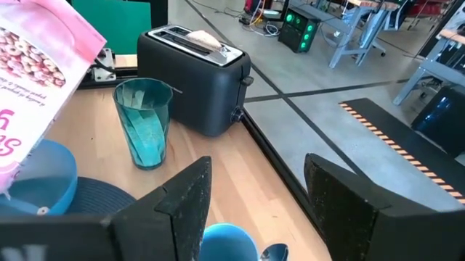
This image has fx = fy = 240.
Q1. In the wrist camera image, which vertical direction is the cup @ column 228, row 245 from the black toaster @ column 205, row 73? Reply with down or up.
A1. down

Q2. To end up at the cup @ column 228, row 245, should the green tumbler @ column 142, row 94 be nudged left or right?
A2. right

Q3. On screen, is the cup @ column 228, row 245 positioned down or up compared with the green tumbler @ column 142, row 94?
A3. down

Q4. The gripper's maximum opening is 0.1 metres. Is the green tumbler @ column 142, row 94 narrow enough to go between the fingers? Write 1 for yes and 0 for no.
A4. 1

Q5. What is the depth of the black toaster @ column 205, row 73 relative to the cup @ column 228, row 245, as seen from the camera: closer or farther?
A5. farther

